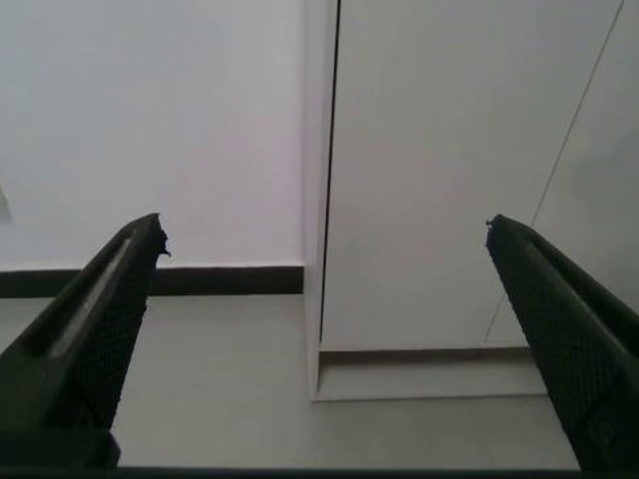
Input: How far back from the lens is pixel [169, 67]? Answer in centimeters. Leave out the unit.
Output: 67.6
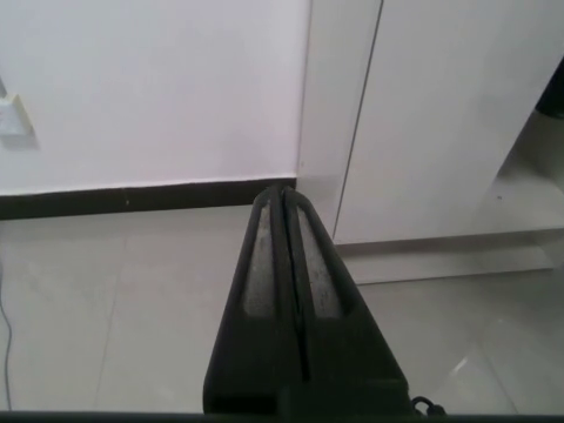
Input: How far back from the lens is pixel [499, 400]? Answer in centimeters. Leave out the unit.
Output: 70.7
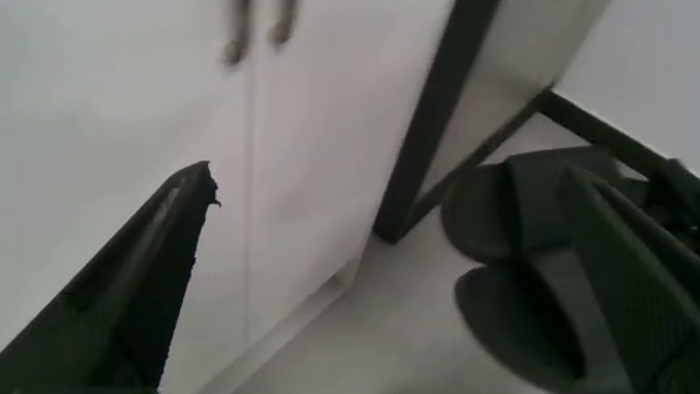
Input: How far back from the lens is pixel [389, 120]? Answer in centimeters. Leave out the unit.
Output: 52.4
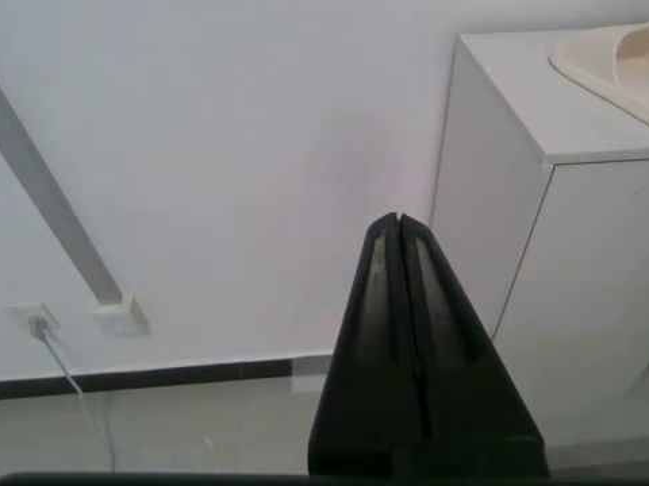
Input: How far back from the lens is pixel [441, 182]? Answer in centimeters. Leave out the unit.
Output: 68.6
